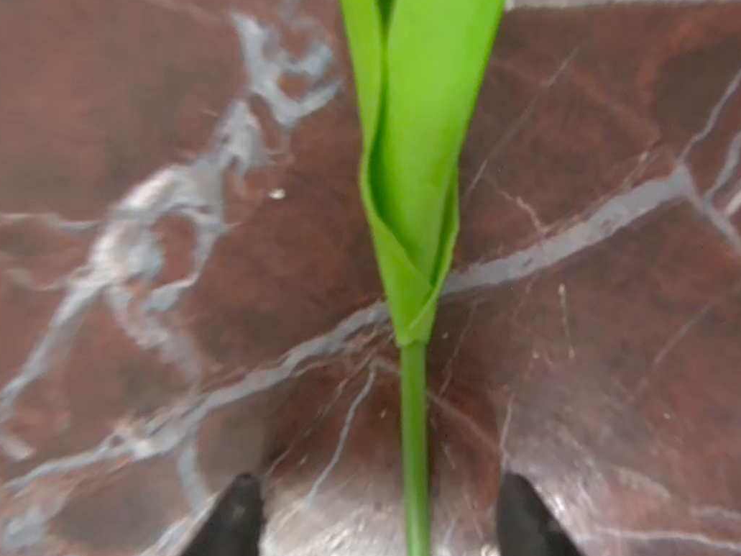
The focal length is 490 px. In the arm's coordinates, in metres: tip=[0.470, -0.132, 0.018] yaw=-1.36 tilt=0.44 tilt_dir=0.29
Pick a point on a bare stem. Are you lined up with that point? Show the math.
Bare stem: at (416, 457)
Spot straight below the gripper: (370, 475)
Gap right in the picture ≈ 0.009 m
Gap up in the picture ≈ 0.005 m
Picture right, in the arm's axes = (cos(yaw), sin(yaw)) = (cos(-1.36), sin(-1.36)) = (0.209, -0.978)
Picture up, in the arm's axes = (-sin(yaw), cos(yaw)) = (0.978, 0.209)
Move = gap right × picture right + gap up × picture up = 0.009 × (0.209, -0.978) + 0.005 × (0.978, 0.209) = (0.007, -0.008) m
New position = tip + move = (0.470, -0.132) + (0.007, -0.008) = (0.477, -0.140) m
Length of the move = √(0.007² + (-0.008)²) = 0.011 m
Lined up (within 0.02 m)? 0.011 < 0.02, so yes
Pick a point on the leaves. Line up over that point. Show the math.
Leaves: at (420, 121)
Spot straight below the gripper: (370, 475)
Gap right in the picture ≈ 0.008 m
Gap up in the picture ≈ 0.067 m
Picture right, in the arm's axes = (cos(yaw), sin(yaw)) = (cos(-1.36), sin(-1.36)) = (0.209, -0.978)
Picture up, in the arm's axes = (-sin(yaw), cos(yaw)) = (0.978, 0.209)
Move = gap right × picture right + gap up × picture up = 0.008 × (0.209, -0.978) + 0.067 × (0.978, 0.209) = (0.067, 0.006) m
New position = tip + move = (0.470, -0.132) + (0.067, 0.006) = (0.537, -0.126) m
Length of the move = √(0.067² + 0.006²) = 0.067 m
Lined up to begin with (within 0.02 m)? 0.067 ≥ 0.02, so no
